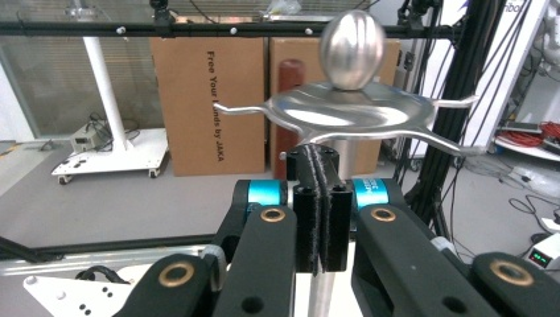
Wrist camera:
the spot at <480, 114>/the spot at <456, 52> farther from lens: the spot at <480, 114>
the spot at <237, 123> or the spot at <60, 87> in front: the spot at <237, 123>
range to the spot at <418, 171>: 6.8 feet
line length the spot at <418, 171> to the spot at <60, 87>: 9.1 feet
